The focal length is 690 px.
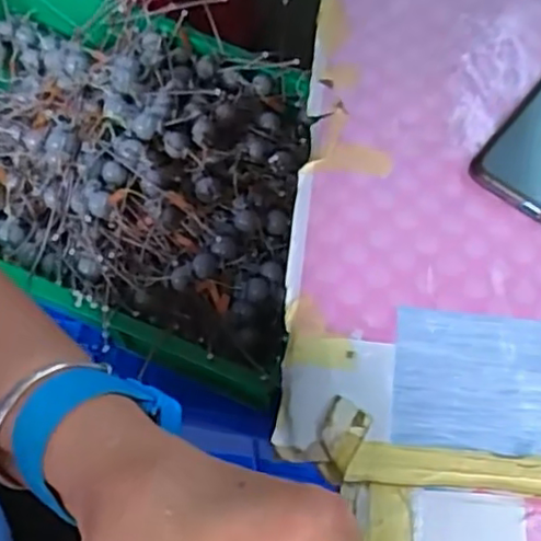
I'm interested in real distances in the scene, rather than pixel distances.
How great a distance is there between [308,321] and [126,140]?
17.44 inches

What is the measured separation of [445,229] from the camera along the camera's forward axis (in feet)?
1.115

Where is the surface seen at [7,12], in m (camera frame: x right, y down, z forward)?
(-0.313, -0.307, 0.929)

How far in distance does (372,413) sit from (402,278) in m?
0.070

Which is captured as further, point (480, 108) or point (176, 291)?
point (176, 291)

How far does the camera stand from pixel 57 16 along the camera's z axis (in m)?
0.905

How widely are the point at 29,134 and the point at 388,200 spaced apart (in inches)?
20.97

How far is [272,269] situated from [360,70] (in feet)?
1.035

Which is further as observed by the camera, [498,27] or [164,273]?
[164,273]

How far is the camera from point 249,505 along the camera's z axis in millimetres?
214

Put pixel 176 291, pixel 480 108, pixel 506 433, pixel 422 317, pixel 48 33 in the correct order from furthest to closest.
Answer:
pixel 48 33, pixel 176 291, pixel 480 108, pixel 422 317, pixel 506 433

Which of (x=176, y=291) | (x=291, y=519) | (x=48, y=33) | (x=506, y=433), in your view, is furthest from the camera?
(x=48, y=33)

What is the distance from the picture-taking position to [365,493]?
0.901 ft

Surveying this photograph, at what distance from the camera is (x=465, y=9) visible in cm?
41.5

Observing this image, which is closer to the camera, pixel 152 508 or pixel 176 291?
pixel 152 508

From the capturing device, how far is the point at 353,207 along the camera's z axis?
13.62 inches

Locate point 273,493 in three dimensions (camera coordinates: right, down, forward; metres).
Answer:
(0.001, 0.071, 0.218)

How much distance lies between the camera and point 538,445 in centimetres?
28.1

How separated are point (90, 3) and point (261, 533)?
31.28 inches

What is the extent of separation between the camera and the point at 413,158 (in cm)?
35.9

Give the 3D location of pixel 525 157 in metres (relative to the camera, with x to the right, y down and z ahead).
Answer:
(0.127, -0.056, 0.342)

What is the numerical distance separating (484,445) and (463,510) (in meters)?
0.030

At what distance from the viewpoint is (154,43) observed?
0.828m
